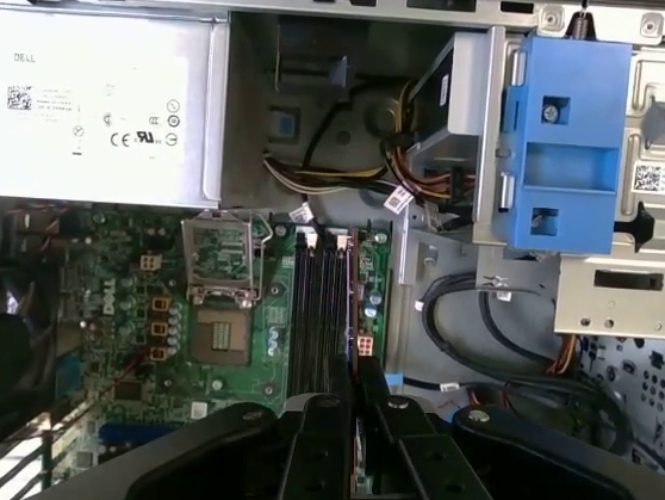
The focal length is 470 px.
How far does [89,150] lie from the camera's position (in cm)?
19.1

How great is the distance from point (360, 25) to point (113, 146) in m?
0.112

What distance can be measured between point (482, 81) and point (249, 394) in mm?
265

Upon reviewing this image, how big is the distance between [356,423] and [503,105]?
136mm

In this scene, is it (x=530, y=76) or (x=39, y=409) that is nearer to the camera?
(x=530, y=76)

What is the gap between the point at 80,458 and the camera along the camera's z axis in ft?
1.144

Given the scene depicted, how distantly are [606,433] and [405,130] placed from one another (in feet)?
0.771

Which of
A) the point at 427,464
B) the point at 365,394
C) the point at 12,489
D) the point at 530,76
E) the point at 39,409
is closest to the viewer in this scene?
the point at 427,464

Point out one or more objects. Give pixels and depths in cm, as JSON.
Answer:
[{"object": "ram", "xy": [353, 308], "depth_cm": 33.5}, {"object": "blue drive bracket", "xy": [564, 147], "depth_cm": 18.6}, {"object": "power supply", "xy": [69, 99], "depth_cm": 18.9}, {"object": "processor socket", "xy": [221, 291], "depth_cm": 33.2}]

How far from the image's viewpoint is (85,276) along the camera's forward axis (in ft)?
1.104

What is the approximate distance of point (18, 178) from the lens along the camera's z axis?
0.628ft

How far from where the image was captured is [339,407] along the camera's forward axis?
118 mm

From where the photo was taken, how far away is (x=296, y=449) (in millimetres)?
93

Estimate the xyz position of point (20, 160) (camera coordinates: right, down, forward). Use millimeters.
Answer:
(-130, -37, 191)

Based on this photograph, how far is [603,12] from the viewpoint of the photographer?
182 millimetres

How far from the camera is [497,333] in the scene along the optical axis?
1.088ft

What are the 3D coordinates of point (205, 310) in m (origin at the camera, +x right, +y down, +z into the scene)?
(-0.092, 0.044, 0.338)

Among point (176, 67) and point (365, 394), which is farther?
point (176, 67)
